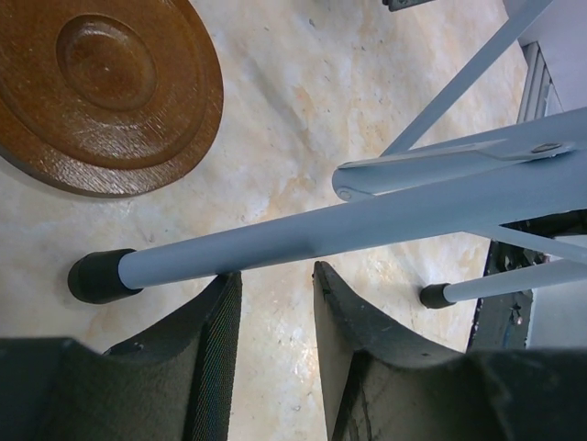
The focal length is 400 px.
### What's the length of the vector from the spot at pixel (338, 244) to the spot at pixel (488, 115)? In inches, please. Leave out the unit.
17.3

### What's the length of the vector from the spot at pixel (290, 337) to the spot at pixel (308, 92)? In inches, please. Leave out the unit.
6.0

### What's the length of the vector from the spot at pixel (434, 81) to the spot at pixel (249, 359)? In inches, please. Leave out the unit.
12.3

### How far off is the spot at pixel (488, 115) from whoever took this picture? In inches, please. Leave out the unit.
18.5

### Is the camera more than 20 in away from the spot at pixel (308, 92)?
no

